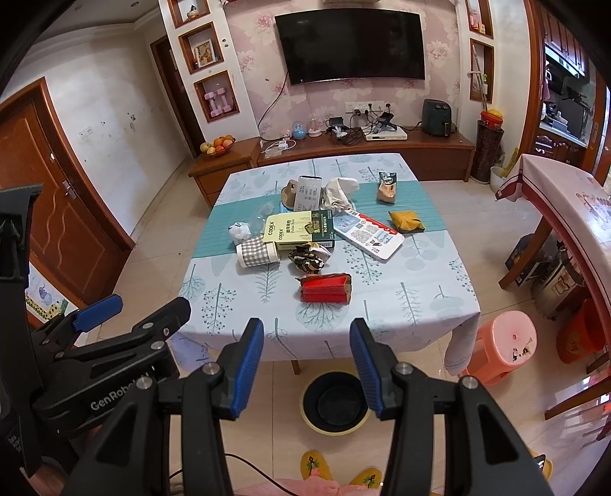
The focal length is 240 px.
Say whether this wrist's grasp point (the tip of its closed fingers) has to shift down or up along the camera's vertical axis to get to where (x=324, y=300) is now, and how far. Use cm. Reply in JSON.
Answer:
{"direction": "down", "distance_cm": 3.3}

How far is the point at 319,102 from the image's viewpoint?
1528 mm

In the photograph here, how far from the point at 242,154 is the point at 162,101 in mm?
2190

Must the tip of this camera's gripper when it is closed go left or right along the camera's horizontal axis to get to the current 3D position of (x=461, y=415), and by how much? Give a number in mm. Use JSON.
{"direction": "right", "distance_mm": 55}

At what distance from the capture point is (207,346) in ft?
1.56

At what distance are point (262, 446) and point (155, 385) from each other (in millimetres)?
1018

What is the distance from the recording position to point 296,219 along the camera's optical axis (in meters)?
0.53

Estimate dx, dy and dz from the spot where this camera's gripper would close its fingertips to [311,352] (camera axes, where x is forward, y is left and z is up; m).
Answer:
(0.338, -0.009, -0.153)

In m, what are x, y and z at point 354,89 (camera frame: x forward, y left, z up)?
(1.430, -0.373, 1.353)

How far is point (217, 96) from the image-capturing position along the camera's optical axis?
137.4 centimetres

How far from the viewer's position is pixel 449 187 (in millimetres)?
1593

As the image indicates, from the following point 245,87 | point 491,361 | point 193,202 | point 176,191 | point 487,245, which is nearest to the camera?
point 491,361

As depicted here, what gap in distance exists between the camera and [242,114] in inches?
58.74

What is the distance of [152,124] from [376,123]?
256.6cm

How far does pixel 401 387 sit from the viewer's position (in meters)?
0.07

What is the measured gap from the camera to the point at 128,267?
166.7 cm

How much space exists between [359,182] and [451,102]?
5.821ft

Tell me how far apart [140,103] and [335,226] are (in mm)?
2958

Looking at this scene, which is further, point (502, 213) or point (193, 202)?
point (193, 202)

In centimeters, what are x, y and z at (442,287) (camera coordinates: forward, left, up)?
(40.2, -26.7, -4.9)

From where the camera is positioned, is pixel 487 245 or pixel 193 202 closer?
pixel 487 245

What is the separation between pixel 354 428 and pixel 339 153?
1.59 metres

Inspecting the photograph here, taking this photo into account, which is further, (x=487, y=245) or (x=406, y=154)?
(x=406, y=154)

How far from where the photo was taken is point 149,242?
181.5cm

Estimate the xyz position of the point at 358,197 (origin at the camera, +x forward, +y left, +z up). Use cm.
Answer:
(61.5, -14.4, 18.0)

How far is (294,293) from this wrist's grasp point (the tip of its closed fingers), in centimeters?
33.0

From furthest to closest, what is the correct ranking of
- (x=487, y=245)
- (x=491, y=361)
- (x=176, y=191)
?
(x=176, y=191) > (x=487, y=245) > (x=491, y=361)
